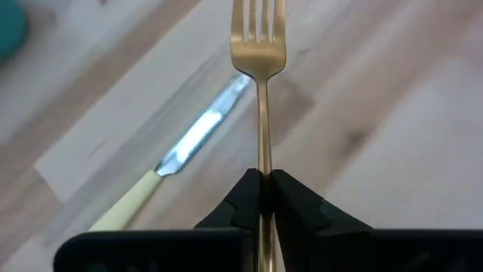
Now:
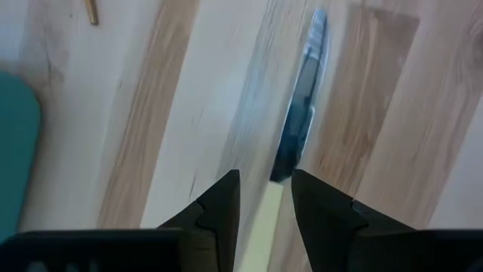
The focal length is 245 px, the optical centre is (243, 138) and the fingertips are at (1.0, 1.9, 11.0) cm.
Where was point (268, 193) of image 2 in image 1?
[145, 177]
